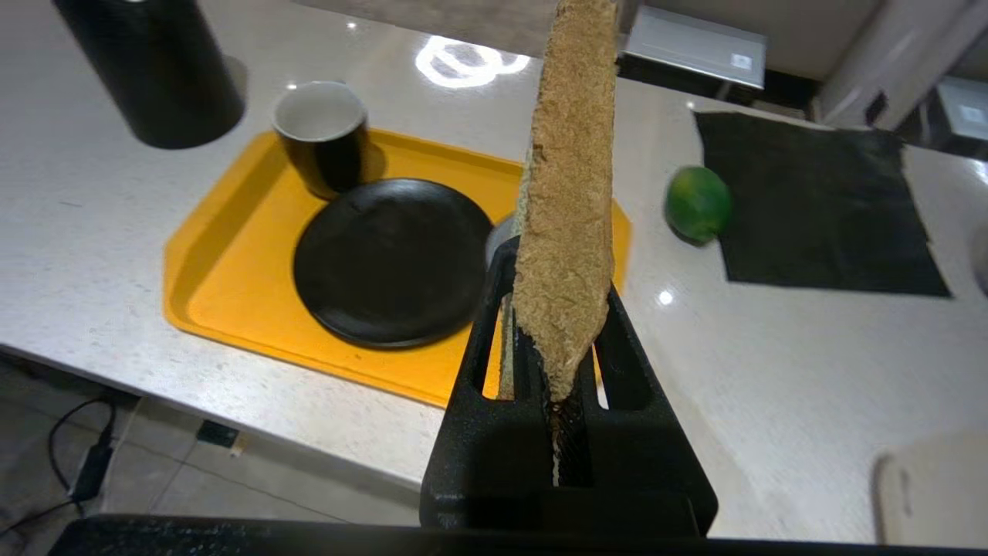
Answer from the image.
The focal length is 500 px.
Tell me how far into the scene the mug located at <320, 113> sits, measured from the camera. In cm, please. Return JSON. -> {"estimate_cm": 52.2}
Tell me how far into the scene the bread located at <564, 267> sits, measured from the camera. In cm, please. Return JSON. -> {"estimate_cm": 8.6}
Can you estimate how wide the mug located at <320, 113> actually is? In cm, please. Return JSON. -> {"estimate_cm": 8.4}
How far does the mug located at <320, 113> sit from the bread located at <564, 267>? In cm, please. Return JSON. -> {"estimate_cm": 50.9}
